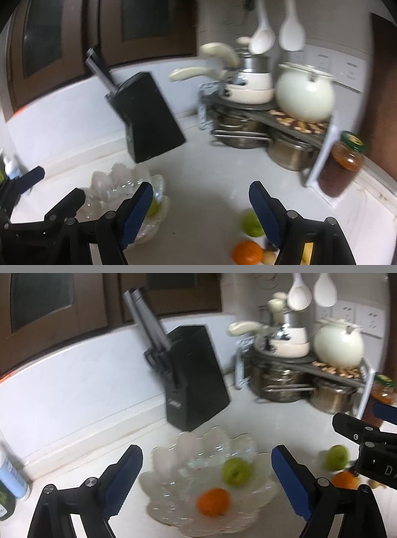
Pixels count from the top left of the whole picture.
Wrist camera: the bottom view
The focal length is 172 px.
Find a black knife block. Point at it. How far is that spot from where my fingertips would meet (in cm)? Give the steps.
Where the fingertips would meet: pixel (206, 444), depth ~ 13.1 cm
Black knife block: pixel (192, 383), depth ~ 35.1 cm
Forward = object depth - fingertip depth = 35.1 - 13.1 = 22.0 cm
Right of the fingertips ~ -2.9 cm
Down from the fingertips ~ -6.7 cm
Straight-line distance = sqrt(forward**2 + right**2 + down**2) = sqrt(22.0**2 + (-2.9)**2 + (-6.7)**2) = 23.2 cm
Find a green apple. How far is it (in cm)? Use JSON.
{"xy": [236, 471], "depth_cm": 23.1}
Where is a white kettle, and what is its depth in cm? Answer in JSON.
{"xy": [338, 346], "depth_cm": 31.9}
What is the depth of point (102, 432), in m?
0.347
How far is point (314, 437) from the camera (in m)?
0.334
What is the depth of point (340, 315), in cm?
37.5
